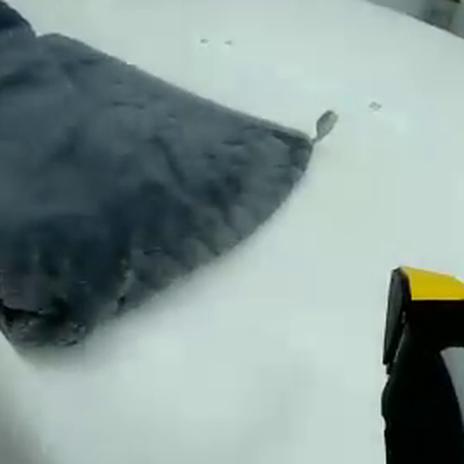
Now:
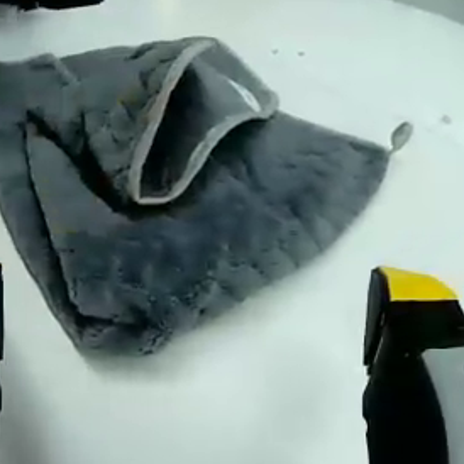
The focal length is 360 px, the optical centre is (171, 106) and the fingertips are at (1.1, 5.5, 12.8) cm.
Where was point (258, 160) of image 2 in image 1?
[179, 150]
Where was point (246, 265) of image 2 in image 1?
[161, 253]
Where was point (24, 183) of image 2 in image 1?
out of view
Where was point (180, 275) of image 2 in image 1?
[98, 266]
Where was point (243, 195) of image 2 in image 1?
[161, 186]
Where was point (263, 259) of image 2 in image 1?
[179, 248]
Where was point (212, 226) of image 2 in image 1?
[129, 217]
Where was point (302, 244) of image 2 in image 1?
[220, 233]
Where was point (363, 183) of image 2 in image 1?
[285, 171]
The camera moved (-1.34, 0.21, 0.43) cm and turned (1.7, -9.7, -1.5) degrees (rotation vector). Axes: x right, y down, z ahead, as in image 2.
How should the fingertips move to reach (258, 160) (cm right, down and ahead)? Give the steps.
In image 1: (179, 150)
Lens distortion: too large to triangulate
Depth ≈ 25.0 cm
Right of the camera ≈ 6.2 cm
Down from the camera ≈ 3.8 cm
Offset = (right, down, depth) - fingertips = (6.2, 3.8, 25.0) - (1.1, 5.5, 12.8) = (5.1, -1.7, 12.2) cm
Between the fingers? no
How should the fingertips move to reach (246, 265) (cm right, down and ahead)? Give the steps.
In image 1: (161, 253)
Lens distortion: too large to triangulate
Depth ≈ 15.1 cm
Right of the camera ≈ 3.4 cm
Down from the camera ≈ 7.3 cm
Offset = (right, down, depth) - fingertips = (3.4, 7.3, 15.1) - (1.1, 5.5, 12.8) = (2.3, 1.8, 2.3) cm
Between the fingers? no
